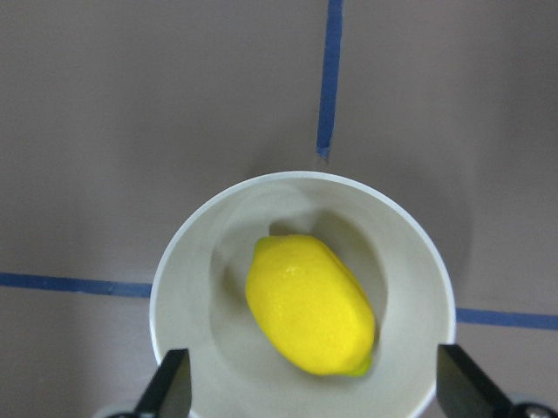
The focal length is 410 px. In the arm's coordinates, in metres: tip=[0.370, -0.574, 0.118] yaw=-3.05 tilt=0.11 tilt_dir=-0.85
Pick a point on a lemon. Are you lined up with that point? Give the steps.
Lemon: at (309, 304)
Going straight down, the gripper lands at: (310, 317)
Offset right in the picture ≈ 0.000 m
Offset up in the picture ≈ 0.007 m
Picture right, in the arm's axes = (cos(yaw), sin(yaw)) = (cos(-3.05), sin(-3.05)) = (-0.996, -0.091)
Picture up, in the arm's axes = (-sin(yaw), cos(yaw)) = (0.091, -0.996)
Move = offset right * picture right + offset up * picture up = 0.000 * (-0.996, -0.091) + 0.007 * (0.091, -0.996) = (0.001, -0.007) m
Target = tip + move = (0.370, -0.574) + (0.001, -0.007) = (0.371, -0.581) m
Length of the move = sqrt(0.001^2 + (-0.007)^2) = 0.007 m
Lined up (within 0.02 m)? 0.007 < 0.02, so yes
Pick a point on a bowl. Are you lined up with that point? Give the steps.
Bowl: at (301, 179)
Going straight down, the gripper lands at: (310, 317)
Offset right in the picture ≈ -0.003 m
Offset up in the picture ≈ 0.071 m
Picture right, in the arm's axes = (cos(yaw), sin(yaw)) = (cos(-3.05), sin(-3.05)) = (-0.996, -0.091)
Picture up, in the arm's axes = (-sin(yaw), cos(yaw)) = (0.091, -0.996)
Move = offset right * picture right + offset up * picture up = -0.003 * (-0.996, -0.091) + 0.071 * (0.091, -0.996) = (0.009, -0.070) m
Target = tip + move = (0.370, -0.574) + (0.009, -0.070) = (0.379, -0.644) m
Length of the move = sqrt(0.009^2 + (-0.070)^2) = 0.071 m
Lined up (within 0.02 m)? 0.071 >= 0.02, so no
